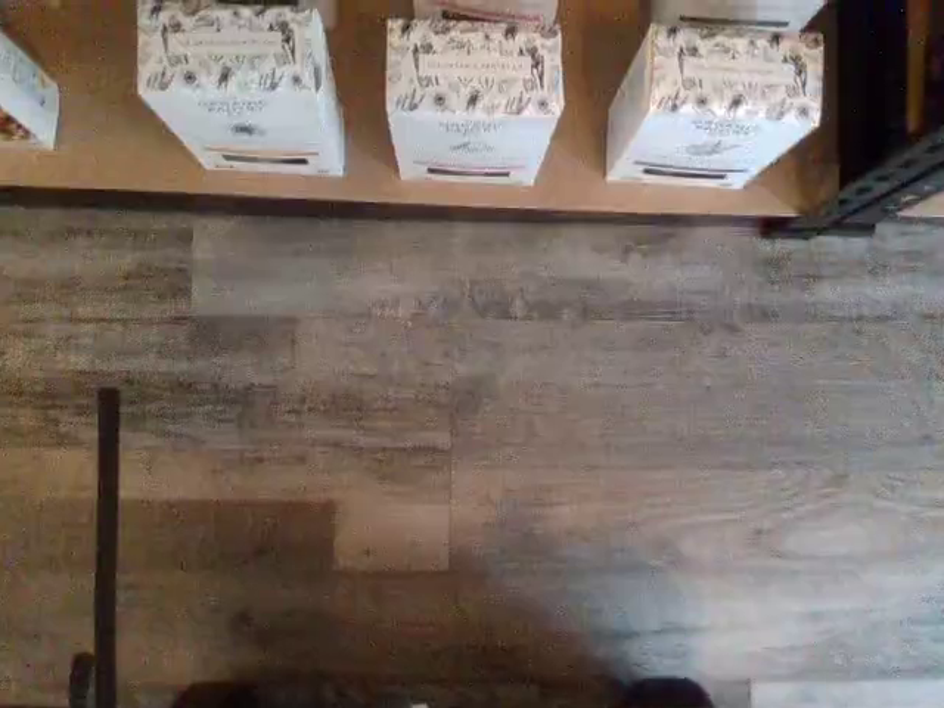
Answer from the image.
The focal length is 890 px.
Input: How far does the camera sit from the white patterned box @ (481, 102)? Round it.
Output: ~61cm
